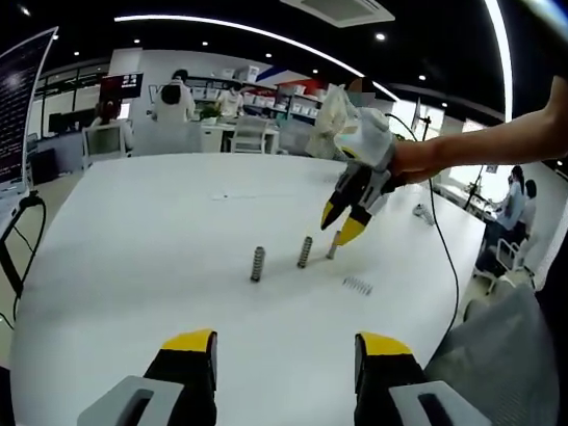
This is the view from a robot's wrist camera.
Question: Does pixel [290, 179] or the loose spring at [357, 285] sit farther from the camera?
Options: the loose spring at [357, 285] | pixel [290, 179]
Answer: pixel [290, 179]

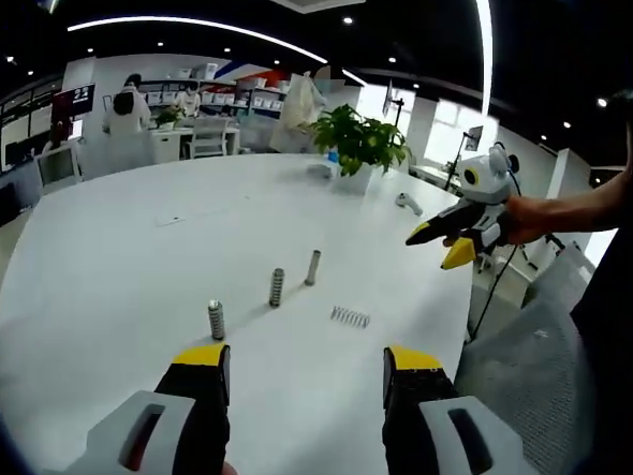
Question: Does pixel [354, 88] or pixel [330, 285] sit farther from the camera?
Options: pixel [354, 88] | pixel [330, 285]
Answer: pixel [354, 88]

